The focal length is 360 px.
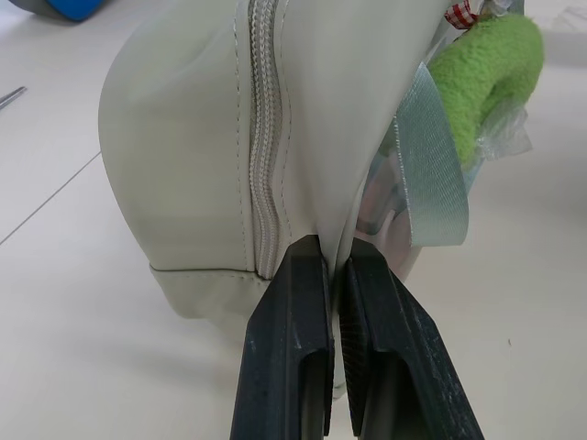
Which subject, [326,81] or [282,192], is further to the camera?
[282,192]

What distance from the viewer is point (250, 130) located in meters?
0.097

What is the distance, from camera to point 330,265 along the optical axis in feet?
0.282

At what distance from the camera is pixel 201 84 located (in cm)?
9.2

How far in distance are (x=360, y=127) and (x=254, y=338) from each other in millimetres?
47

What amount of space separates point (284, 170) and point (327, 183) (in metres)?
0.021

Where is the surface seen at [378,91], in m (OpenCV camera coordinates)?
(0.017, -0.027, 0.074)

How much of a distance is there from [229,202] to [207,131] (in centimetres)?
2.3

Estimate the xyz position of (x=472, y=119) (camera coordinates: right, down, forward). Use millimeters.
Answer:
(60, -34, 121)

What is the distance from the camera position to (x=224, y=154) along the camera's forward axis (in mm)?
101

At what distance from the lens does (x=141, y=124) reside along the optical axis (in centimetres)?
9.9

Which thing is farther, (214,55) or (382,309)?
(214,55)

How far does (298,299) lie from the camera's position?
0.225 ft

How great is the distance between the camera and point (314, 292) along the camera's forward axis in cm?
6.9

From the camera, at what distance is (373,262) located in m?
0.076

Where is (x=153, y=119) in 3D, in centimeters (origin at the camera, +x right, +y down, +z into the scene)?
(-3.8, -2.8, 9.8)

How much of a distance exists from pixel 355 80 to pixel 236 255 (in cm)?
7.3

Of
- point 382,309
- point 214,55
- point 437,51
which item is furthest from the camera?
point 437,51

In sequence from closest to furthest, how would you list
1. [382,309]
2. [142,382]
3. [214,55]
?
[382,309], [214,55], [142,382]

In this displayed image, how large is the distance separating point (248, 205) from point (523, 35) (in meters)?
0.112

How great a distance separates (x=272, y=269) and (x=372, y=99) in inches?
2.78

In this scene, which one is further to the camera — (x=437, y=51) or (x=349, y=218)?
(x=437, y=51)

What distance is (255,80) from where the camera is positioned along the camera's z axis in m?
0.089
